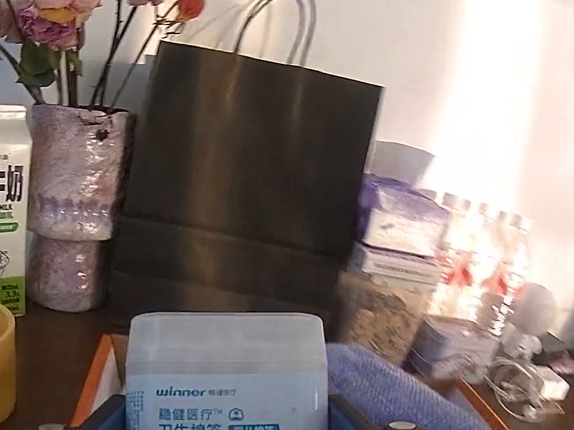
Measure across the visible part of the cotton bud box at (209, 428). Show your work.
True size ≈ 5.5 cm
Edges: (127, 428), (327, 428)
Size in the image = 327 - 127 = 200 px
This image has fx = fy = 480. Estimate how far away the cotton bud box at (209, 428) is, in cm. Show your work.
Depth = focal length · true size / size in the image = 480 · 5.5 / 200 = 13.2 cm
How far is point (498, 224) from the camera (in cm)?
61.7
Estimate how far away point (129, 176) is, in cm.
50.4
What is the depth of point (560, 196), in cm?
62.4
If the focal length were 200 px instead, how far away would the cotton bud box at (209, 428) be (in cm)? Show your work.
Depth = focal length · true size / size in the image = 200 · 5.5 / 200 = 5.5 cm
